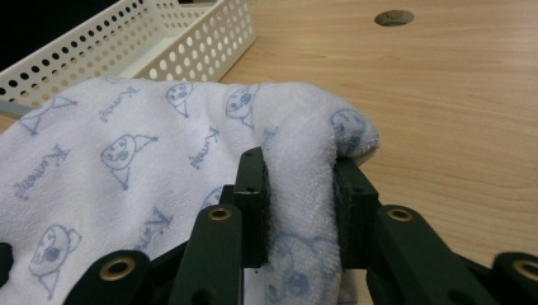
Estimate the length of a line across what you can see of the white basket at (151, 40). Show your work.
Real size ≈ 29.2 cm
Opposite edges: (18, 62), (253, 28)
Size in pixels = √((253 − 18)² + (62 − 28)²) = 237 px
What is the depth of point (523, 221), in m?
0.169
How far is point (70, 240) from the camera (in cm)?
9.5
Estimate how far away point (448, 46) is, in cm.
30.2
